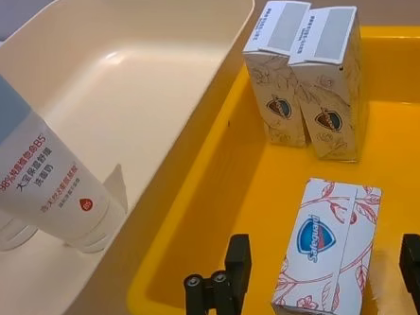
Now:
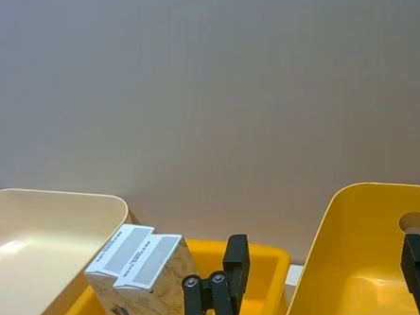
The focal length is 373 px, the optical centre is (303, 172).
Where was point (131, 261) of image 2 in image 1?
[300, 37]
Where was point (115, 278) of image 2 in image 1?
[286, 56]
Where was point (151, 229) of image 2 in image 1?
[308, 4]
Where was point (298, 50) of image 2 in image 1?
out of view
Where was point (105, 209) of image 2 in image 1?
[218, 3]
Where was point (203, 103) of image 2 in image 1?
out of view
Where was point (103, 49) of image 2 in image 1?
out of view
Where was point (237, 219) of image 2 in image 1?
[391, 7]
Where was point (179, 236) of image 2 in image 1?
[354, 8]
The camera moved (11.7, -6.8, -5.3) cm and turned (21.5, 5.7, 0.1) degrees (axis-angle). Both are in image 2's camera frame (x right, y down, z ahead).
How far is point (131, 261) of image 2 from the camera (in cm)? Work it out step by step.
In image 1: (300, 37)
Lens distortion: small
Without the rotation = (300, 37) rotated by (-21.5, -5.7, -0.1) degrees = (263, 182)
Disparity in x = 263 − 131 = 132 px
Pixels from centre = 263 − 303 = -40 px
Depth = (focal length × move right − pixels from centre × move ahead) / disparity = (373 × 11.7 − (-40) × (-5.3)) / 132 = (4364.1 − 212) / 132 = 4152.1 / 132 = 31.5 cm
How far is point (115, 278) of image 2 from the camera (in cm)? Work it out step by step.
In image 1: (286, 56)
Lens distortion: small
Without the rotation = (286, 56) rotated by (-21.5, -5.7, -0.1) degrees = (250, 199)
Disparity in x = 250 − 115 = 135 px
Pixels from centre = 250 − 303 = -53 px
Depth = (focal length × move right − pixels from centre × move ahead) / disparity = (373 × 11.7 − (-53) × (-5.3)) / 135 = (4364.1 − 280.9) / 135 = 4083.2 / 135 = 30.2 cm
